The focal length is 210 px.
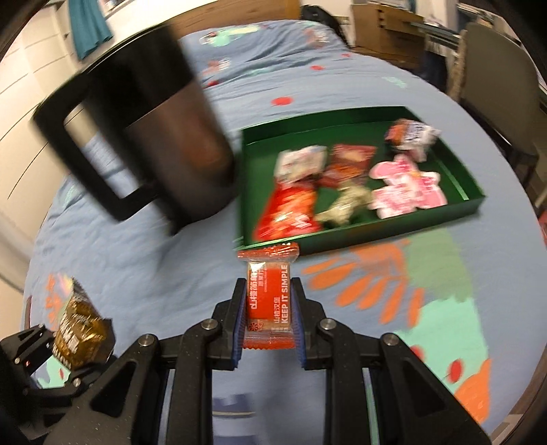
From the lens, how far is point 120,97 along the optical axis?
0.391 ft

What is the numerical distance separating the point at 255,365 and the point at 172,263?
145mm

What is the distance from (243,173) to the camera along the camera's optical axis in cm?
25.7

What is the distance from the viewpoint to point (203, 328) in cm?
7.4

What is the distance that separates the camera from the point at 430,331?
125mm

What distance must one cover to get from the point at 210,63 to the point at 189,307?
43.91 inches

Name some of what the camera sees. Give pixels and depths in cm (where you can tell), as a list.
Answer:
- chair (496, 89)
- small red snack bar (269, 299): 10.7 cm
- tall dark steel jug (177, 147): 18.5 cm
- green tray (342, 235): 17.9 cm

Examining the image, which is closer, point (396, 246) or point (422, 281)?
point (422, 281)

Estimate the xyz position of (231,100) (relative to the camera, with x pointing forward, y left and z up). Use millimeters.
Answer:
(451, 88, 322)

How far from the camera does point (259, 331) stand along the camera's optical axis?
10.3 cm

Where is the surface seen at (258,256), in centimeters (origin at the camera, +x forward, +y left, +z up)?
(11.9, 0.5, -1.6)

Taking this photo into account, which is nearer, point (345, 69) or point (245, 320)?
point (245, 320)

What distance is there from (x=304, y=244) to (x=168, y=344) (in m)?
0.140

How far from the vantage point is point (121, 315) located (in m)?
0.202

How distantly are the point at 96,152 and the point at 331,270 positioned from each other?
893 millimetres

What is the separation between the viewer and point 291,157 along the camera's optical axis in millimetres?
262

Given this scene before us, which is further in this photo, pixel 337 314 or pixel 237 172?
pixel 237 172

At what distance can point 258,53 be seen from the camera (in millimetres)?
705
